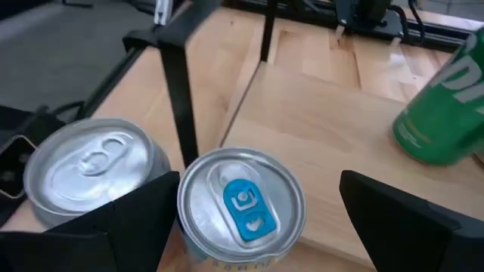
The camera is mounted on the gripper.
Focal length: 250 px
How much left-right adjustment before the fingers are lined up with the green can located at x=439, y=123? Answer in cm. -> Right 15.3 centimetres
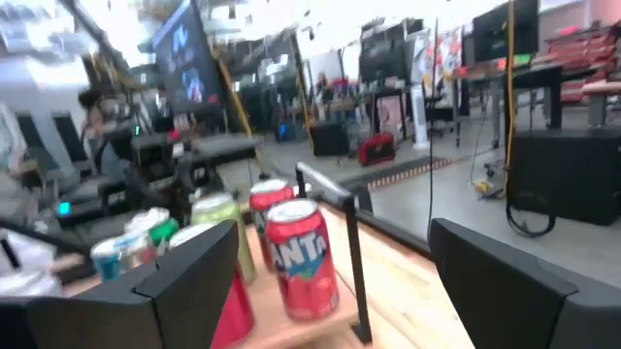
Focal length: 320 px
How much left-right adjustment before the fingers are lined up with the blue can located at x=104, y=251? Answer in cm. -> Left 19.8 centimetres
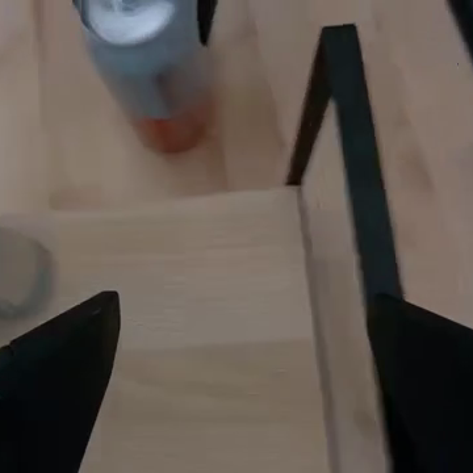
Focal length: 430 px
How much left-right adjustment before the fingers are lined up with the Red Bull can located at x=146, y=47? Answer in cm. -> Left 4.3 centimetres
